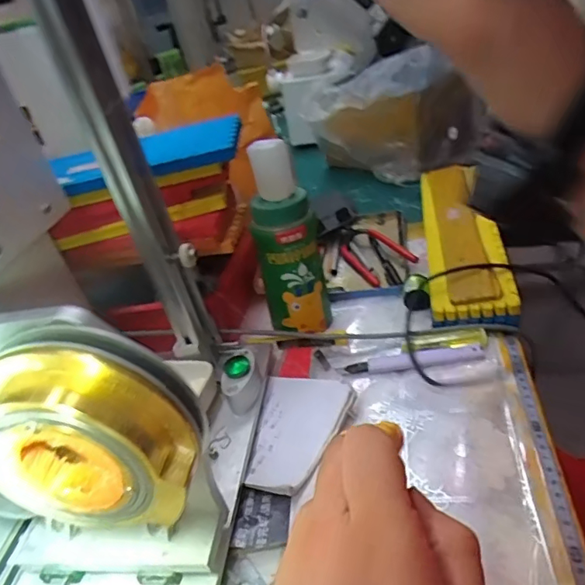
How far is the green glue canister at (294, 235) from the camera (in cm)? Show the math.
Edge pixels: (269, 138), (301, 332)
Actual span ≈ 19.1 cm
Apparent span = √((301 − 269)² + (332 − 138)²) = 197 px
Focal length ≈ 510 px
Depth = focal length × actual span ÷ apparent span = 510 × 19.1 ÷ 197 = 49.4 cm
